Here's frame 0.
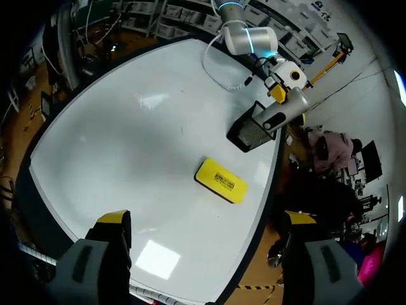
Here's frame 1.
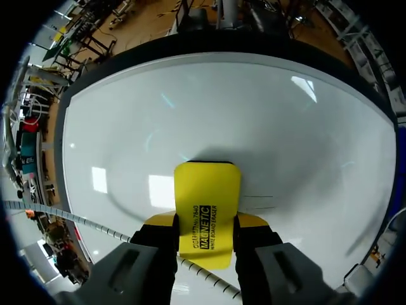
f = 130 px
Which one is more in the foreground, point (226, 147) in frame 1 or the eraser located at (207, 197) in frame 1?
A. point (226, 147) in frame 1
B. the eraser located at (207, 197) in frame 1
B
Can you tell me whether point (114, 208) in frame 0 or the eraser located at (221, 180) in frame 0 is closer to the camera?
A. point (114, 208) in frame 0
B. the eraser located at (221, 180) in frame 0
A
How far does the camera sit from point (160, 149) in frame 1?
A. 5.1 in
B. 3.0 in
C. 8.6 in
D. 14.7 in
A
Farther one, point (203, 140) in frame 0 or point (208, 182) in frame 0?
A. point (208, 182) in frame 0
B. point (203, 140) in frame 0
B
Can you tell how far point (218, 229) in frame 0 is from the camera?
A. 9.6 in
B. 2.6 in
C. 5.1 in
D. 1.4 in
A
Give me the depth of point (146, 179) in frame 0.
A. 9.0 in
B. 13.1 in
A
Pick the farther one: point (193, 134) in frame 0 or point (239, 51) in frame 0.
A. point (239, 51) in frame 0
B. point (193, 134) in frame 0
A
